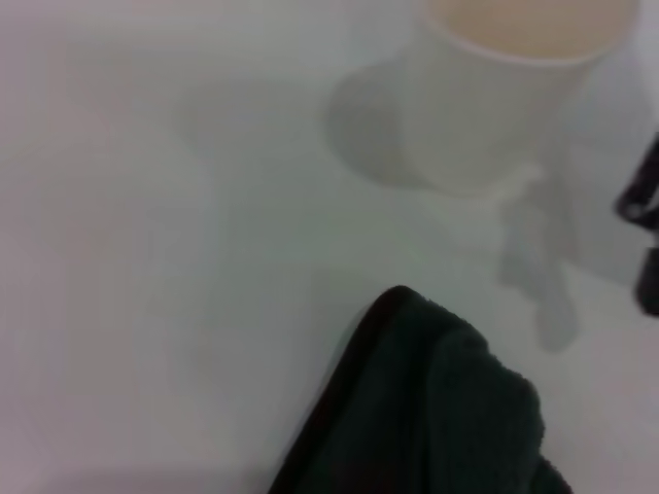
What is the depth value of the spot at (360,286)? In centimeters, please. Just the number. 23.5
Has the spot at (28,261) got more than 40 cm of space between it and the camera? Yes or no? No.
is the spot at (132,118) behind the spot at (275,462) depth-wise
Yes or no? Yes.
Between the spot at (634,262) and the spot at (132,118), how far is it? In centimeters, please. Just the number. 21.1
please estimate depth for the spot at (62,232)
In centimeters, please. Just the number. 23.7
